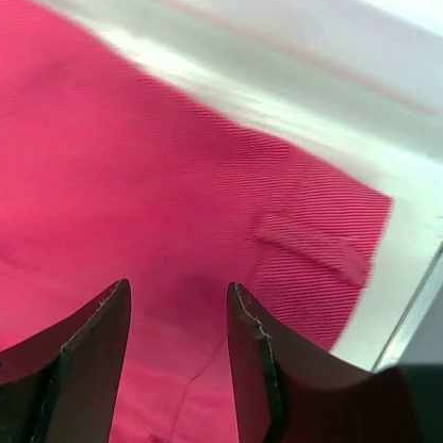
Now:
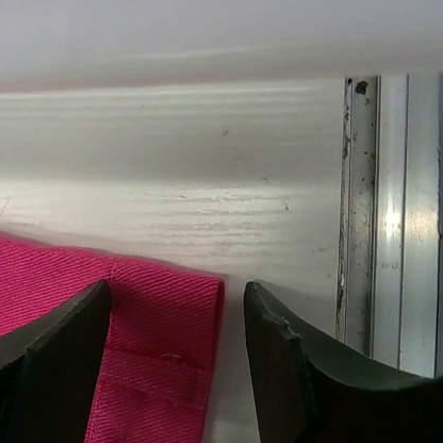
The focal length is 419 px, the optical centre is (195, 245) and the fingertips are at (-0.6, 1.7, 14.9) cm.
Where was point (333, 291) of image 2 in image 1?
[435, 247]
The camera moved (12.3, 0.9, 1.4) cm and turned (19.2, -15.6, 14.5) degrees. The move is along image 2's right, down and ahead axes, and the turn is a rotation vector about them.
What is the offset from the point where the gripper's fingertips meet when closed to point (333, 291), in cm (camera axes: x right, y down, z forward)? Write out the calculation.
Match in image 1: (435, 247)
Lens distortion: small
Without the rotation = (435, 247) rotated by (-19.2, 15.6, -14.5) degrees = (644, 313)
Shift in x = 644 - 333 = 311 px
Pixels from centre = 644 - 195 = 449 px
Depth = (focal length * move right - pixels from centre * move ahead) / shift = (419 * 12.3 - 449 * 1.4) / 311 = (5153.7 - 628.6) / 311 = 4525.1 / 311 = 14.6 cm
Right of the camera = (x - centre x) * depth / focal length = (333 - 195) * 14.6 / 419 = 4.8 cm
Down from the camera = (y - centre y) * depth / focal length = (291 - 245) * 14.6 / 419 = 1.6 cm
Offset = (right, down, depth) - fingertips = (4.8, 1.6, 14.6) - (-0.6, 1.7, 14.9) = (5.4, -0.1, -0.3) cm
Between the fingers? no
